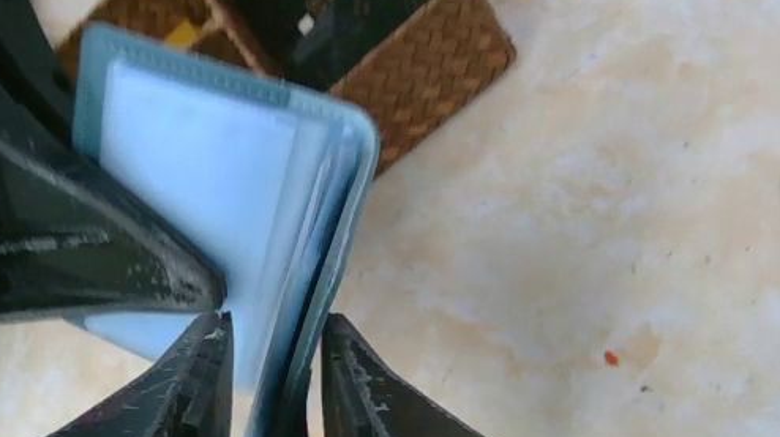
how far in front of the tool tip is the basket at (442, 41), along the approach
Measure in millimeters. No need to be exact. Format: JSON Answer: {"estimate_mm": 196}
Is the basket on the left or right of the gripper as seen in the photo? Format: JSON Answer: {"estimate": "right"}
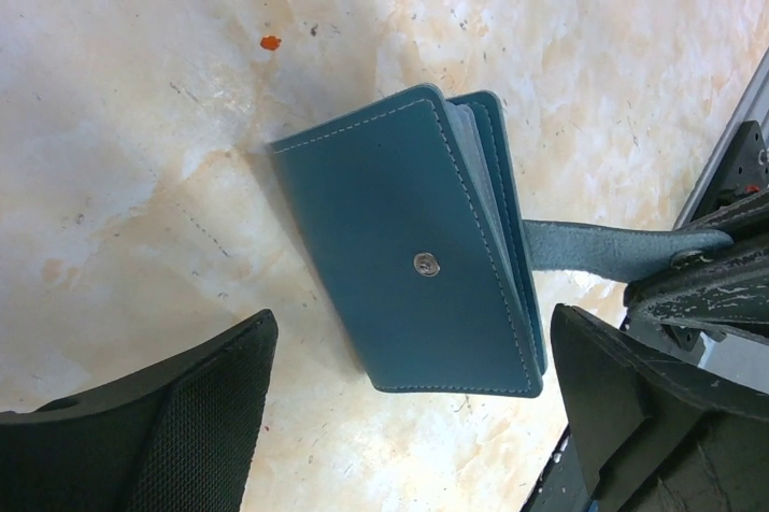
how far in front of the tool tip is the teal-blue card holder at (419, 247), along the approach
Measure in millimeters. No need to be exact. Format: JSON Answer: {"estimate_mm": 15}
